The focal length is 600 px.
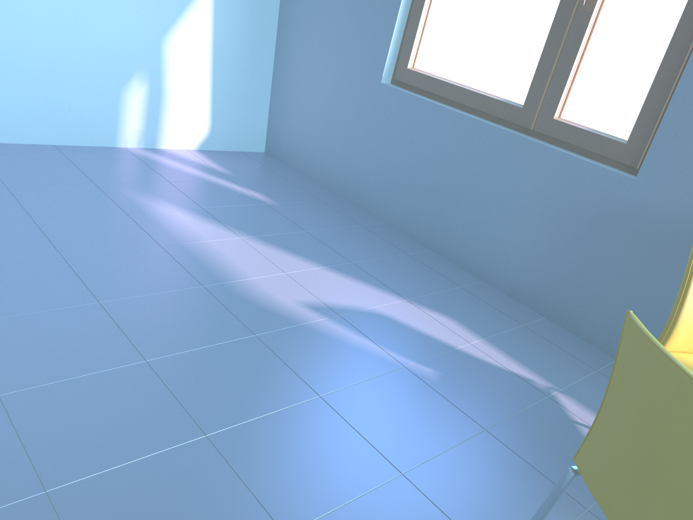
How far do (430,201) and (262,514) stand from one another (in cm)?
208

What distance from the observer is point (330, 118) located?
142 inches

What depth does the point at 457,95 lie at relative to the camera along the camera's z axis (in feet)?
9.85

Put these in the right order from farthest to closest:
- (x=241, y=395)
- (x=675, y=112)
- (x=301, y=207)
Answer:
1. (x=301, y=207)
2. (x=675, y=112)
3. (x=241, y=395)

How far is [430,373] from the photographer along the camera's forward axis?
81.7 inches

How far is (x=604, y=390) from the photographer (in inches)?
88.8

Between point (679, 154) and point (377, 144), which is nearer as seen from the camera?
point (679, 154)

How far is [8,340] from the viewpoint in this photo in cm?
170

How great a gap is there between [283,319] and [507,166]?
132 centimetres

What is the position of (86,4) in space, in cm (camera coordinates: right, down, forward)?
(-134, -131, 309)

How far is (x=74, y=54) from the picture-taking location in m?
3.13

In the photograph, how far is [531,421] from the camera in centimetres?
196

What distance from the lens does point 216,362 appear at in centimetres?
184

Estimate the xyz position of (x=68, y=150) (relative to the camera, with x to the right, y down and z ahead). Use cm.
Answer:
(-150, -59, 324)

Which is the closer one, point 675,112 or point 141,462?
point 141,462

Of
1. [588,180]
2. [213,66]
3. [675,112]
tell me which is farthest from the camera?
[213,66]

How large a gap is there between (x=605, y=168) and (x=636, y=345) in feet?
5.21

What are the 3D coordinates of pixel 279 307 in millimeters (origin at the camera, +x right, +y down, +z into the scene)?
(-252, 176, 2245)

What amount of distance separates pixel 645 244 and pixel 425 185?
1.14 meters

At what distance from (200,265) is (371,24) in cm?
175

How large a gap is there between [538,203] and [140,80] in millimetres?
2280

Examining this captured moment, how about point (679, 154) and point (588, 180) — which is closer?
point (679, 154)

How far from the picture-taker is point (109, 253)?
2.31 m
